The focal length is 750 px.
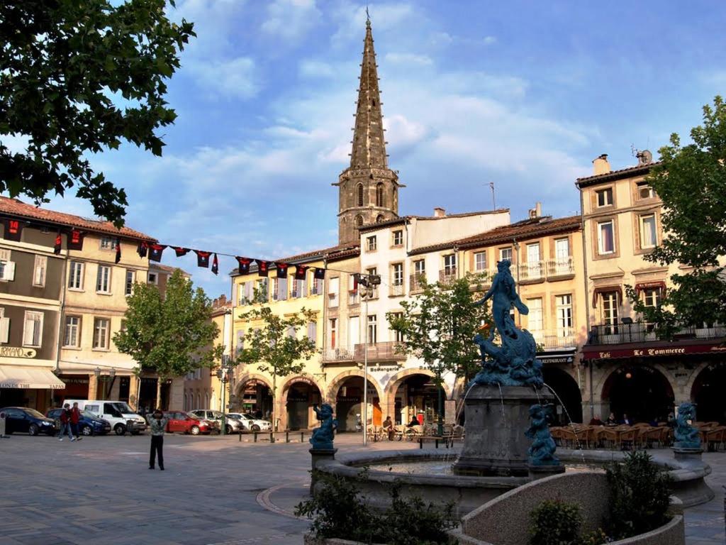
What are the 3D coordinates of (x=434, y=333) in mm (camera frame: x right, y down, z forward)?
(3883, 3271, 40250)

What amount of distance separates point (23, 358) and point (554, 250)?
1208 inches

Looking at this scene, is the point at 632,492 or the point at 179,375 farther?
the point at 179,375

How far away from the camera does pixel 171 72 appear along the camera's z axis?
28.6ft

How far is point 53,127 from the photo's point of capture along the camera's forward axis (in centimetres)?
848

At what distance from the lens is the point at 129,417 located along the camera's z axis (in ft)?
129

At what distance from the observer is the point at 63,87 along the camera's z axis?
844 cm

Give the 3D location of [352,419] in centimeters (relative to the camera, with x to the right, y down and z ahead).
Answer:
(-68, 979, 4966)

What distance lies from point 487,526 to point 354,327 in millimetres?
41044

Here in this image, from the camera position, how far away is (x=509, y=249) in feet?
133

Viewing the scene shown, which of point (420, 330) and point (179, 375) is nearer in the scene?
point (420, 330)

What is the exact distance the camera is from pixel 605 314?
119 ft

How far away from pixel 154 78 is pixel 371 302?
126 ft

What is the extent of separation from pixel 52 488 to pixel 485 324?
81.8 feet

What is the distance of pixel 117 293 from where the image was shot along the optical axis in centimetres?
4894

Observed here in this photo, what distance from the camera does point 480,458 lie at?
12.7 metres

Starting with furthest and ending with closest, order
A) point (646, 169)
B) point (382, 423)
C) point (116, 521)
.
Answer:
1. point (382, 423)
2. point (646, 169)
3. point (116, 521)

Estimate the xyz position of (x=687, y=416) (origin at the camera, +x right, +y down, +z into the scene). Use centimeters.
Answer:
(684, 304, 1573)

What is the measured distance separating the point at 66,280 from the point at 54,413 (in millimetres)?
10960

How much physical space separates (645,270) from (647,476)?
29122mm

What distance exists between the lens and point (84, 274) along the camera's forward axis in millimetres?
47281

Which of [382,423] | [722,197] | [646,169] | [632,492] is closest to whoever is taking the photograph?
[632,492]
